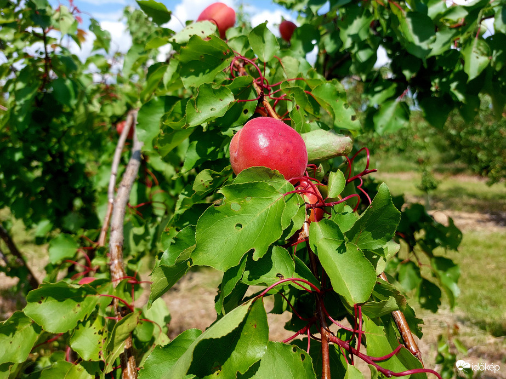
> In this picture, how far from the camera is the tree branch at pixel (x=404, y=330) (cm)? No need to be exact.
Approx. 27 centimeters
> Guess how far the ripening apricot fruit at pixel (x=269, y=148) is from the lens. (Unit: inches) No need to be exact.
Approx. 10 inches
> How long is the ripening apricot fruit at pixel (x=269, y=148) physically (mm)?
Approx. 50 millimeters
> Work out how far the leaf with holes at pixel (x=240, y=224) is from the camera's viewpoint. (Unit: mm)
Approx. 238 millimeters
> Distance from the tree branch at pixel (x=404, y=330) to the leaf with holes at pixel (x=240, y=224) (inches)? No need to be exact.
Approx. 5 inches
